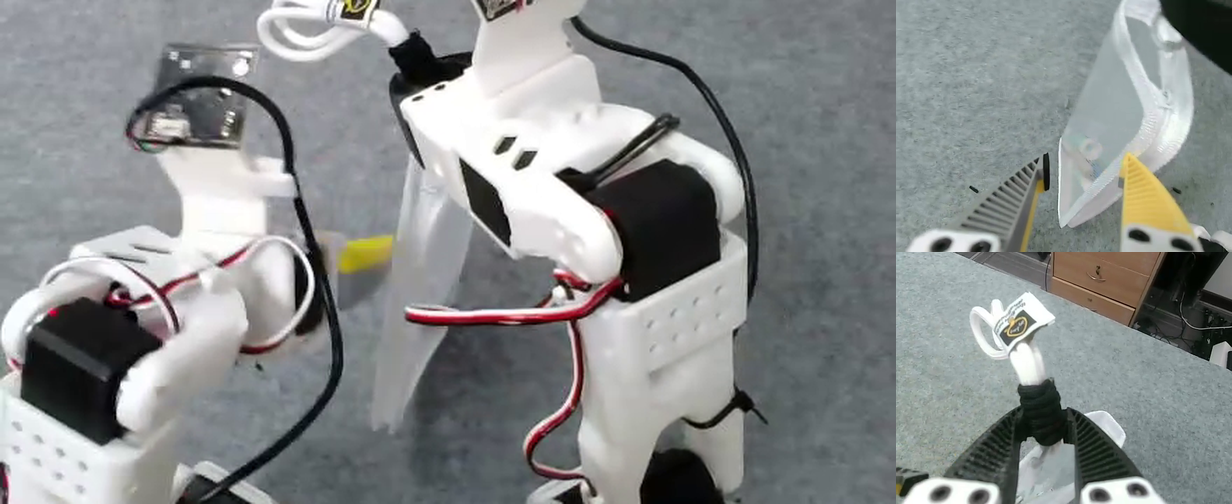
Is point (x=961, y=412) nearer the camera than point (x=1010, y=286) is? Yep.
Is point (x=1109, y=457) nearer the camera than point (x=1095, y=398) is? Yep.
Is point (x=1208, y=436) nearer the camera than point (x=919, y=276) is? Yep.
how far away is point (x=1056, y=284) from the camera in this shot
In centimeters, please. Number only. 127.4
Find the distance between point (x=919, y=276) and point (x=1095, y=398). In centimeters, please. Number only. 47.4
